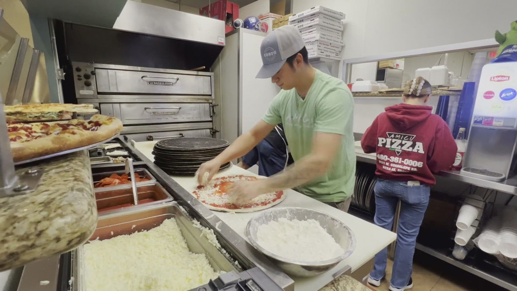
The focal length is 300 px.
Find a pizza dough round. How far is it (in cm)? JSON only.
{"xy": [225, 199], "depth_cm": 135.9}
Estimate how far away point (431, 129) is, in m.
2.030
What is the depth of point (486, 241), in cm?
199.0
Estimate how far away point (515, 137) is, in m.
1.751
